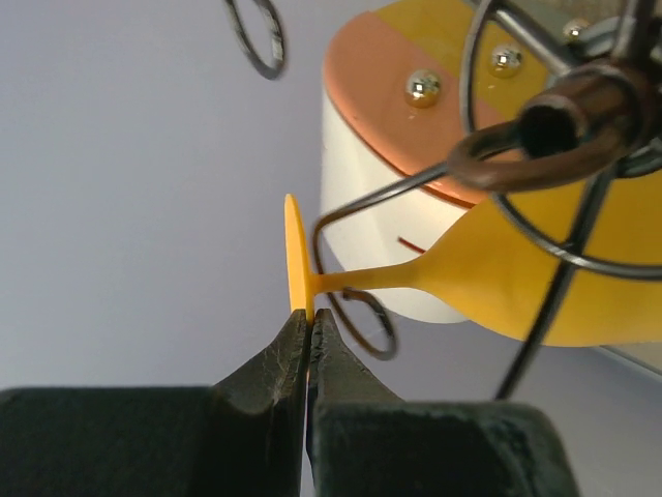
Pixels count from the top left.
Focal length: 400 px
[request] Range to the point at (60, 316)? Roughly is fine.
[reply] approx. 46 cm
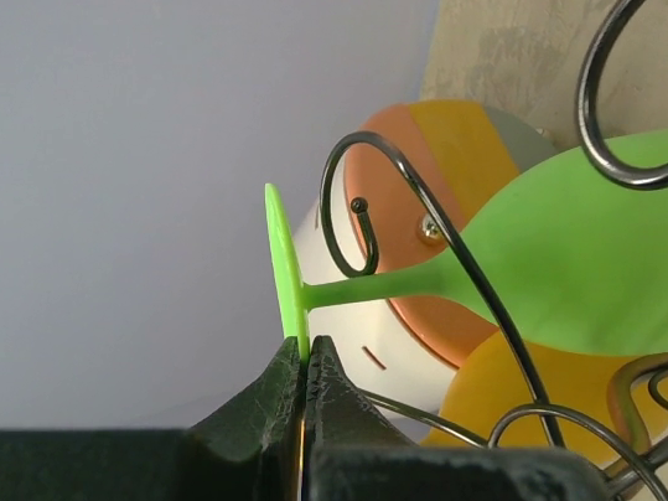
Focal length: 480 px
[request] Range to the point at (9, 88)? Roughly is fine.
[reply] approx. 40 cm
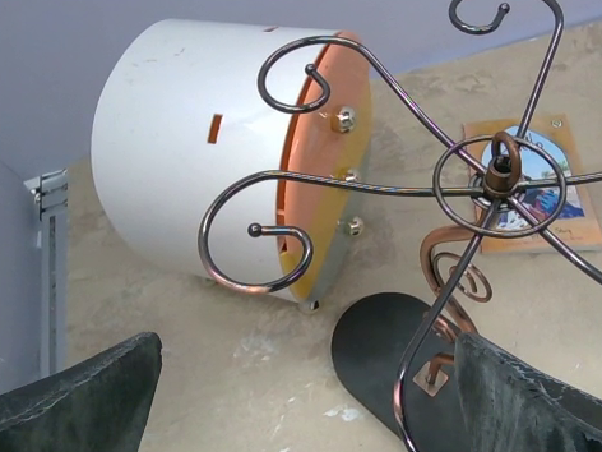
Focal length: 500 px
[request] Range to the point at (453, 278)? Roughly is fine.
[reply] approx. 19 cm
